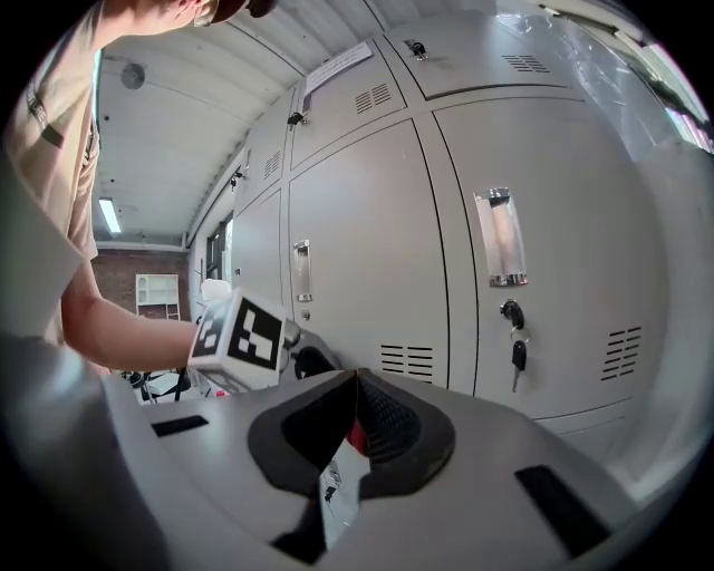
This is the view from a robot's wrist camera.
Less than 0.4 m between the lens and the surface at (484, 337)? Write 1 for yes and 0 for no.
1
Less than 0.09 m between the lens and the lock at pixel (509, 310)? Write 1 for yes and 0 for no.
0
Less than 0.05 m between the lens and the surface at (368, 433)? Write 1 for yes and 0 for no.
0
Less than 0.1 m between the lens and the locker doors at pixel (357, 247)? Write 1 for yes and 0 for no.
0
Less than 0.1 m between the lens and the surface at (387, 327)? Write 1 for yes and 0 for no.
0
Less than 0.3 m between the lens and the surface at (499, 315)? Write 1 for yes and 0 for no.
1
